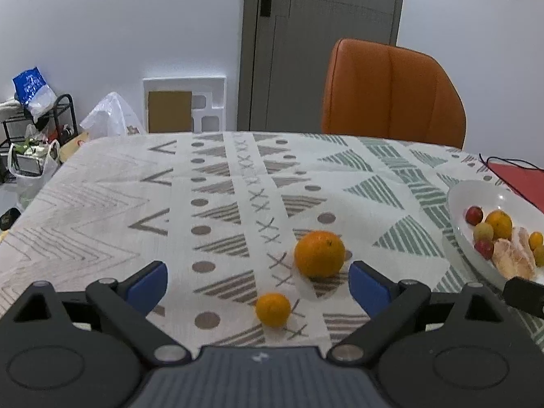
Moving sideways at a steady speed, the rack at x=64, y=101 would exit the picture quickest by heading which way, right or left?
left
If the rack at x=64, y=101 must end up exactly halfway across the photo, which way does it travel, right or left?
right
